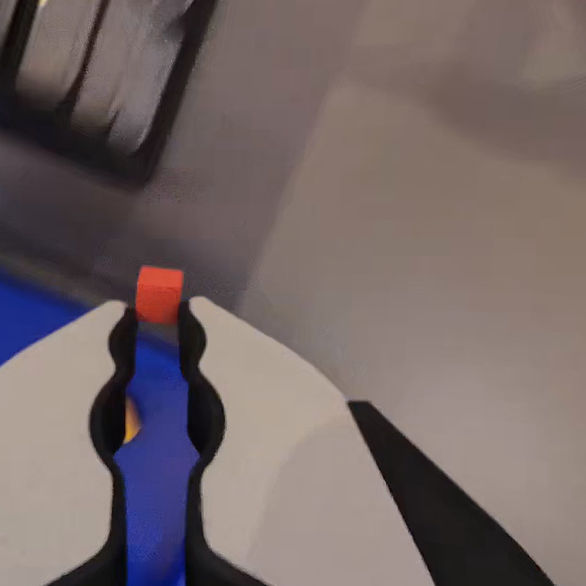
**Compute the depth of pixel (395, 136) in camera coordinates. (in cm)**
32.1 cm

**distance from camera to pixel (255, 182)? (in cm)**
32.1 cm

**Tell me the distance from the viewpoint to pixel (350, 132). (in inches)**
12.6 in

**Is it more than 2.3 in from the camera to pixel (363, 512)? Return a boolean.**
True

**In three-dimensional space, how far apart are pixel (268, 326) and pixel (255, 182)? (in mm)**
78 mm

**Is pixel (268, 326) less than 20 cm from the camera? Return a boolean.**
False

